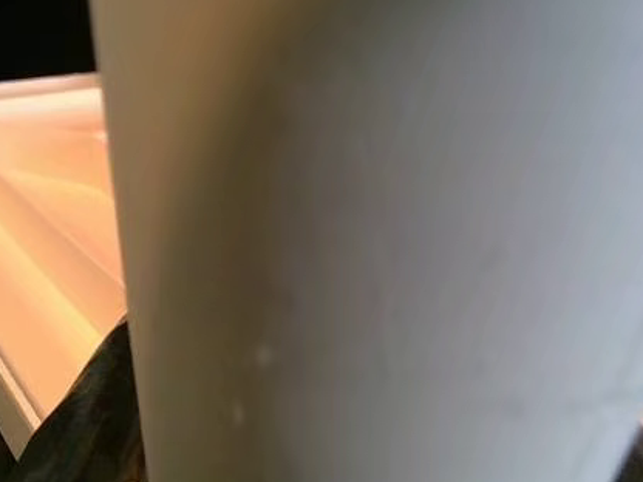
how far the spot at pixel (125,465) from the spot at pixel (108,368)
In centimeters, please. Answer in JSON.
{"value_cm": 1.3}
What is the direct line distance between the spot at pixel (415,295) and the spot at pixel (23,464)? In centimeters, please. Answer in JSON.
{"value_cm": 4.2}
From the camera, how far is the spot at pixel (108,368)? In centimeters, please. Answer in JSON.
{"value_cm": 6.8}
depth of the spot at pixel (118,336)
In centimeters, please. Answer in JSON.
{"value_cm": 7.4}
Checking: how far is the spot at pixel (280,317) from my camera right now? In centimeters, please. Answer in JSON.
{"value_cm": 5.3}
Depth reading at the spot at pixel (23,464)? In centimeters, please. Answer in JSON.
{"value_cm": 5.9}
